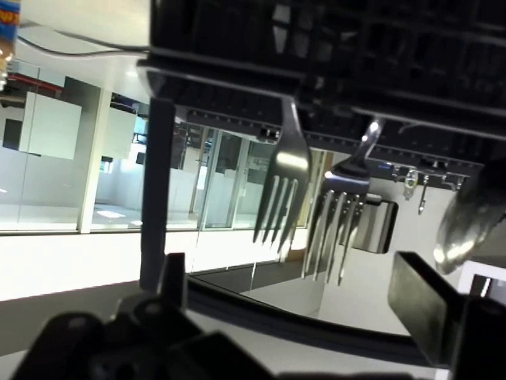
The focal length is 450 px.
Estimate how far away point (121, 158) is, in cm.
575.1
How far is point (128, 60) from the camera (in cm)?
68.9
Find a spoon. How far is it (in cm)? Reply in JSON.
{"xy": [477, 203], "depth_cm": 19.6}
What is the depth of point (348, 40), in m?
0.136
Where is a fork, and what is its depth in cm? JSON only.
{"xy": [348, 172], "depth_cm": 22.7}
